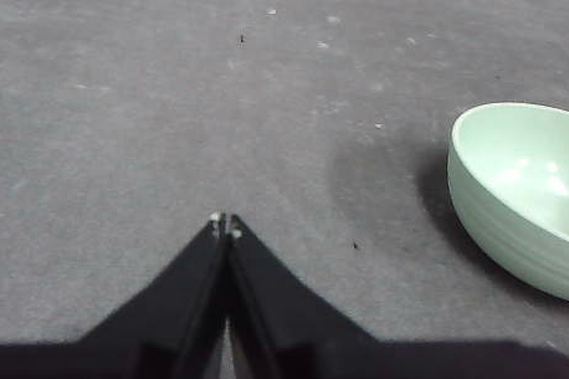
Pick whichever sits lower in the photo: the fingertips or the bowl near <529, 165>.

the fingertips

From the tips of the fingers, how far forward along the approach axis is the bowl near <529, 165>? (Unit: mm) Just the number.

212

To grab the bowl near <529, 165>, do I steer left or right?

right

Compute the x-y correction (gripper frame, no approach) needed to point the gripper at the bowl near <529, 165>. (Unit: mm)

right by 193, down by 81

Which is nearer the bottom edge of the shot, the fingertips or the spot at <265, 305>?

the spot at <265, 305>

